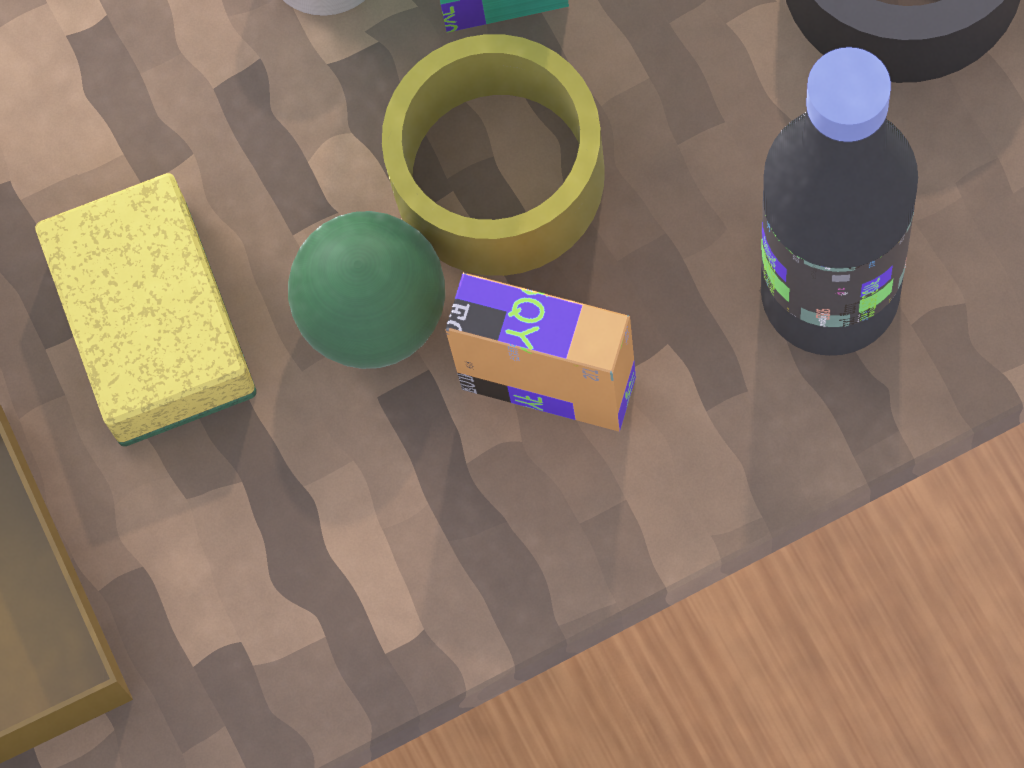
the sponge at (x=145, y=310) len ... 10cm.
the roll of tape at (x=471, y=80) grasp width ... 9cm.
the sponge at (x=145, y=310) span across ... 6cm.
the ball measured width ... 7cm.
